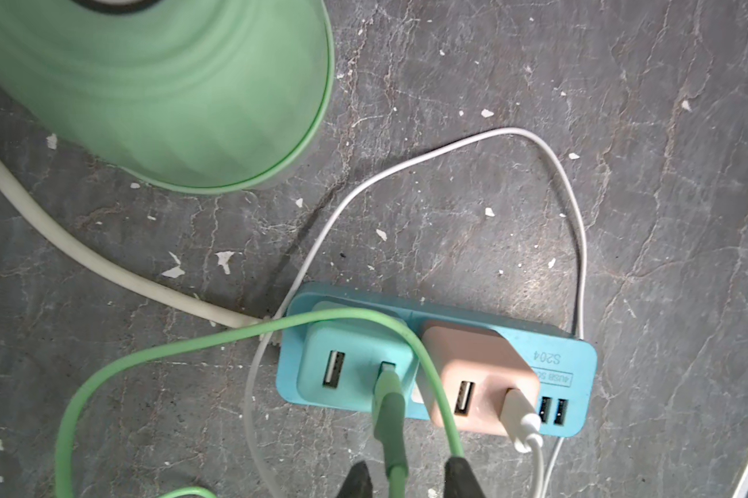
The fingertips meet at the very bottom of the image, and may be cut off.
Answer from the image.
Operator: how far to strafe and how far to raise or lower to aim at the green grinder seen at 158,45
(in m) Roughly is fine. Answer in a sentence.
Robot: Depth aside, aligning with the green grinder seen at 158,45 needs a move of 0.05m left and 0.09m up.
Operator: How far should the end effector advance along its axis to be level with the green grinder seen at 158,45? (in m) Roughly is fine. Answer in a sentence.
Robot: The approach-axis offset between the TCP and the green grinder seen at 158,45 is 0.03m.
